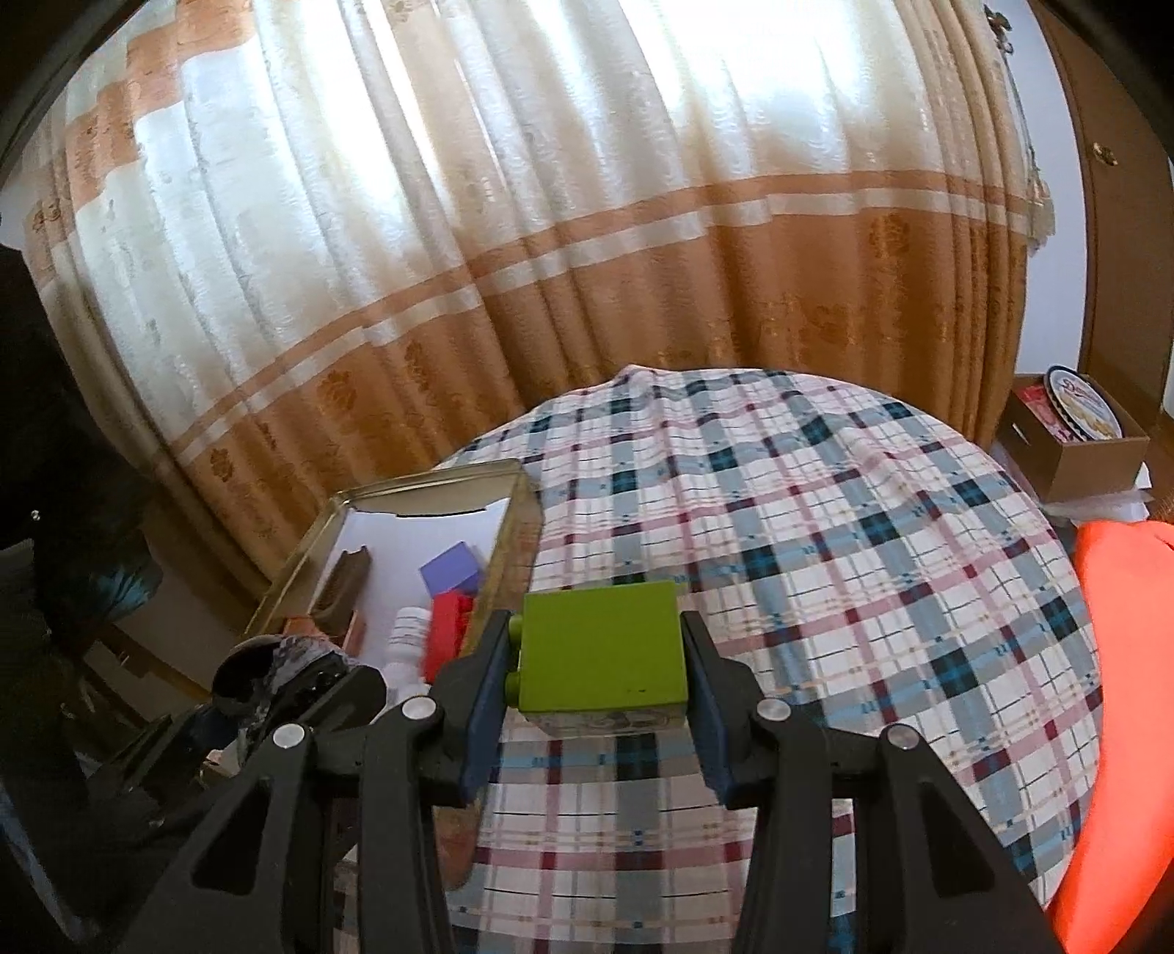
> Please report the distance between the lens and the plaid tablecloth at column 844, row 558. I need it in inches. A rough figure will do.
Seen from the camera, the plaid tablecloth at column 844, row 558 lies at a depth of 9 inches.
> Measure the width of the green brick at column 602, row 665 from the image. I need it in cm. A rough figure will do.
The green brick at column 602, row 665 is roughly 4 centimetres across.
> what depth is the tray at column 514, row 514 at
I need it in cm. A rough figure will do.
The distance from the camera to the tray at column 514, row 514 is 29 centimetres.
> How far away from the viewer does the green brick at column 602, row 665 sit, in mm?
Looking through the camera, the green brick at column 602, row 665 is about 95 millimetres away.
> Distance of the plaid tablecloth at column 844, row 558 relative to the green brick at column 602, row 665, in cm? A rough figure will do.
The segment joining the green brick at column 602, row 665 and the plaid tablecloth at column 844, row 558 has a length of 20 centimetres.
